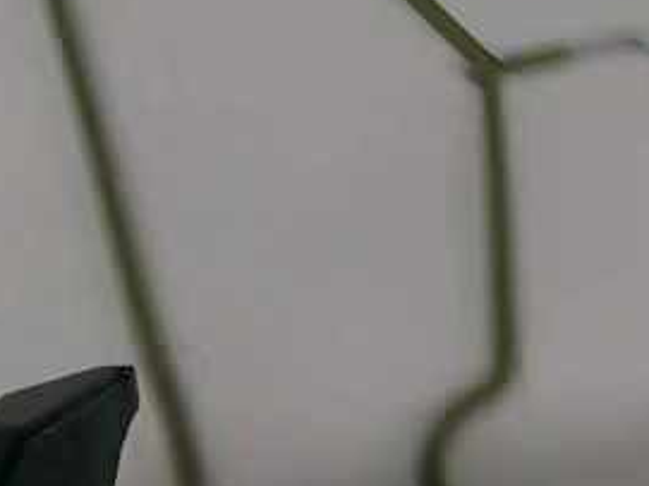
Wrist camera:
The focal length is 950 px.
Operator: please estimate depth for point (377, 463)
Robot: Approximately 14.5 centimeters.
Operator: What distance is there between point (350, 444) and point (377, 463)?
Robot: ~0.5 centimeters
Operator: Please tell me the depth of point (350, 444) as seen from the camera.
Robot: The camera is 14.7 centimeters from point (350, 444).
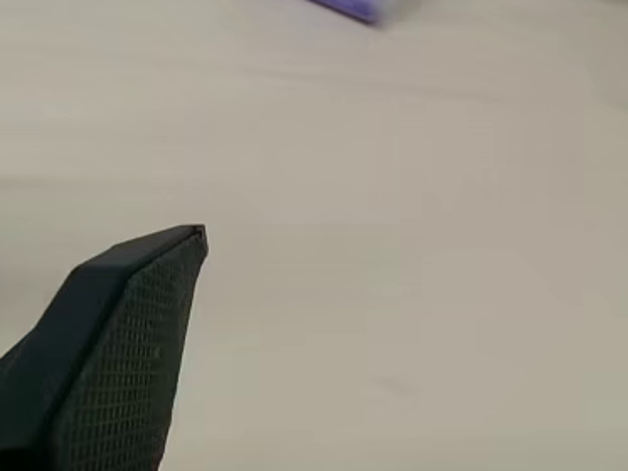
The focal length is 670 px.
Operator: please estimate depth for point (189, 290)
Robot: Approximately 10.2 centimeters.
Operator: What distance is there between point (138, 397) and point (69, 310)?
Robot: ~1.3 centimeters
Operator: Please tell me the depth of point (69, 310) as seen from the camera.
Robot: The camera is 7.4 centimeters from point (69, 310).
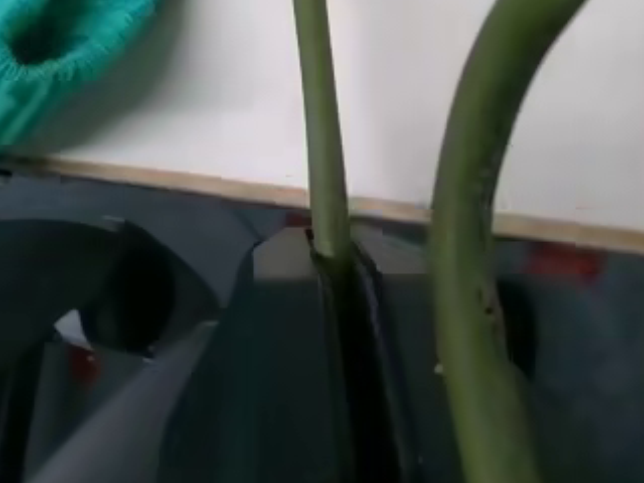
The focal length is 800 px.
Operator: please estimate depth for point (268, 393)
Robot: Approximately 6.5 centimeters.
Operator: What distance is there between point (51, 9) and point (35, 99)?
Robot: ~1.7 centimeters
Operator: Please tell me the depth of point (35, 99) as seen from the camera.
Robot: The camera is 13.0 centimeters from point (35, 99).
